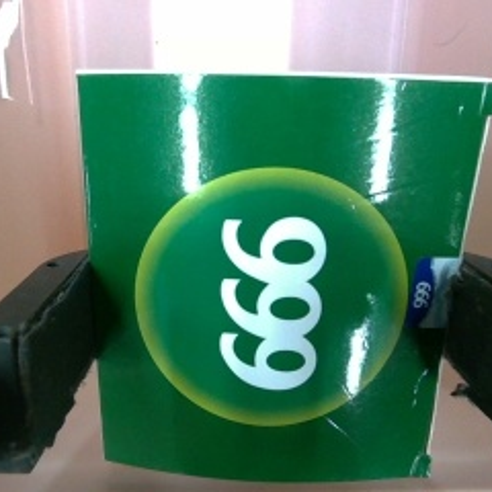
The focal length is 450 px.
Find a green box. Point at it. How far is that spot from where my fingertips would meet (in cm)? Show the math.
Where the fingertips would meet: pixel (262, 271), depth ≈ 11.2 cm
Green box: pixel (279, 185), depth ≈ 8.1 cm
Ahead = object depth - fingertip depth = 8.1 - 11.2 = -3.1 cm
Right of the fingertips ≈ 0.1 cm
Down from the fingertips ≈ -1.7 cm
Distance = √(ahead² + right² + down²) = √((-3.1)² + 0.1² + (-1.7)²) = 3.5 cm
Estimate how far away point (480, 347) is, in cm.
8.0
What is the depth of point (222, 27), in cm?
18.7
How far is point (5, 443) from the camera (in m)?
0.068
